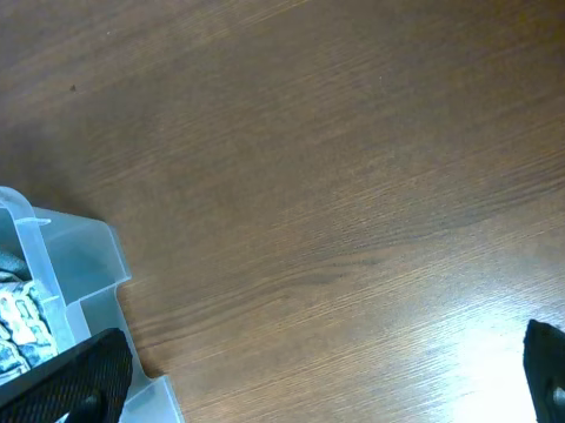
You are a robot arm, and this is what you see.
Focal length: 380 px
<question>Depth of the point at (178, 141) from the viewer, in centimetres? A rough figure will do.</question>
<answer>40 centimetres</answer>
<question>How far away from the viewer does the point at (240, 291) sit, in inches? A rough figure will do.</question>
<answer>15 inches</answer>
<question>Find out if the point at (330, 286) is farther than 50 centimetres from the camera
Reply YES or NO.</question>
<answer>NO</answer>
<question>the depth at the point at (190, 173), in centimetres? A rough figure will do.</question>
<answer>40 centimetres</answer>
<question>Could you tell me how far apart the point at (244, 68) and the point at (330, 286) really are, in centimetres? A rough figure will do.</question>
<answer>24 centimetres</answer>
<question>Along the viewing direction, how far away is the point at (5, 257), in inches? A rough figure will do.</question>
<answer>12 inches</answer>
